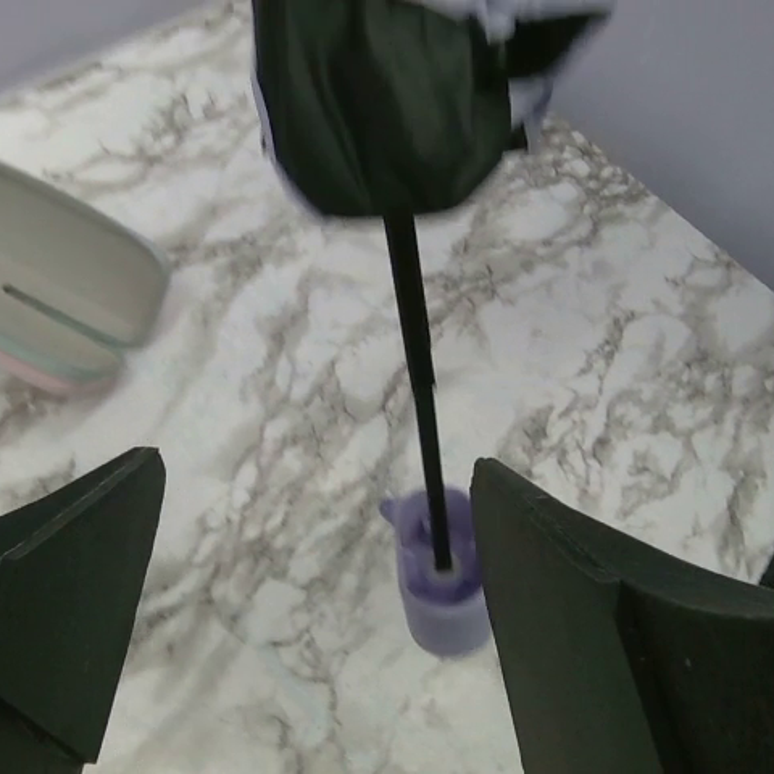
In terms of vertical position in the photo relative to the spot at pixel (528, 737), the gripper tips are further up.
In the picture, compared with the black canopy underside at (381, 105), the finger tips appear lower.
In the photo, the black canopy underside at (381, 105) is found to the right of the gripper.
